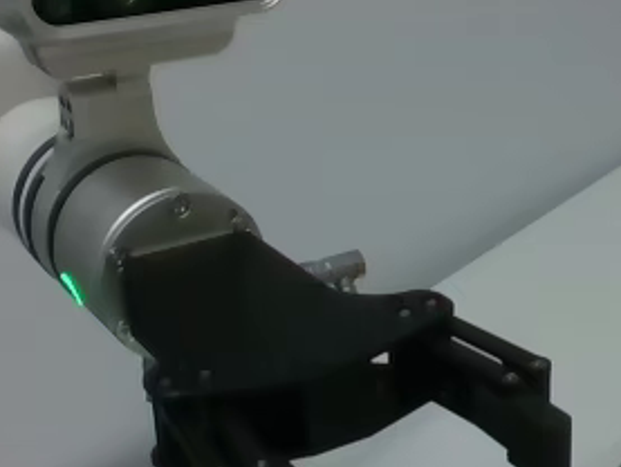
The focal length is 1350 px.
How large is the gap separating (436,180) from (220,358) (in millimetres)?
537

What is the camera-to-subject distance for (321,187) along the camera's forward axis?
0.882m

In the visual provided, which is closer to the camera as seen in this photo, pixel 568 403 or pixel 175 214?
pixel 175 214

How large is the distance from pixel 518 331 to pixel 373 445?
0.106 meters

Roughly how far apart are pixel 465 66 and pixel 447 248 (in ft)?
0.400

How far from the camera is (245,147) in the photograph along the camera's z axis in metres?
0.868

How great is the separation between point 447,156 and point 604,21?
5.45 inches

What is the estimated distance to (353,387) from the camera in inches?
15.06

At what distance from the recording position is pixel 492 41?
884 mm

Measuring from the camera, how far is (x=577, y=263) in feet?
2.548

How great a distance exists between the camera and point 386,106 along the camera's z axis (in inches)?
34.62

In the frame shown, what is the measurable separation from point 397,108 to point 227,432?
21.13 inches

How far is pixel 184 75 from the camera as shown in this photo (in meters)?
0.853

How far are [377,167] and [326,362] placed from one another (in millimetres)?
520

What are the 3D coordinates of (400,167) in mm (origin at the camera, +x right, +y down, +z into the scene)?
(59, -44, 889)

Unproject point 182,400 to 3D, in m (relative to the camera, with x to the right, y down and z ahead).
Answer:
(-0.035, 0.046, 0.374)

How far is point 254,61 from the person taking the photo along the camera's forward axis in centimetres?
85.8

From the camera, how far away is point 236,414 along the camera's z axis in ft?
1.222

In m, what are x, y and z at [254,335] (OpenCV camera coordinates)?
(-0.016, 0.029, 0.380)
